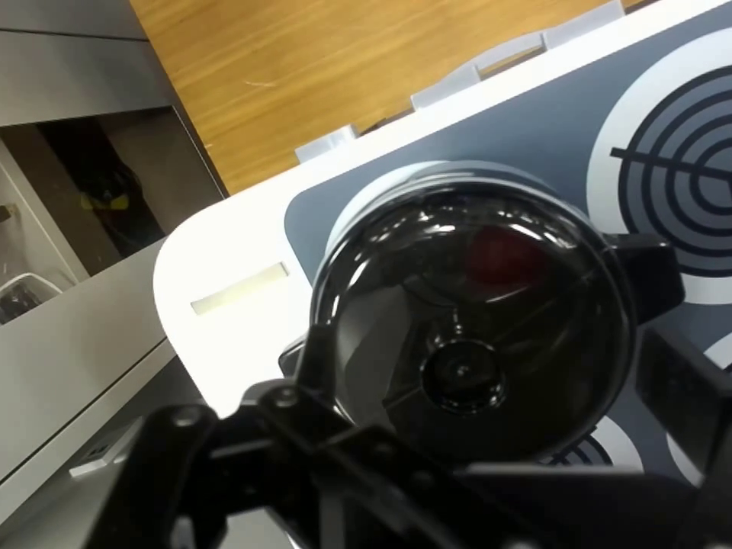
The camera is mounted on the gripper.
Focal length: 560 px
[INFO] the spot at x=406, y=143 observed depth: 0.251 meters
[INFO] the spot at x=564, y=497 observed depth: 0.089 meters
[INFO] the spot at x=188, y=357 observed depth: 0.320 meters
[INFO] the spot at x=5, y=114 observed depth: 0.651 meters
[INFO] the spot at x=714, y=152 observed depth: 0.232 meters
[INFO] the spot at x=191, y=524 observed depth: 0.086 meters
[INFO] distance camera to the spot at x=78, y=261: 0.758 meters
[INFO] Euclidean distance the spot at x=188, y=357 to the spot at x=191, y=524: 0.246 meters
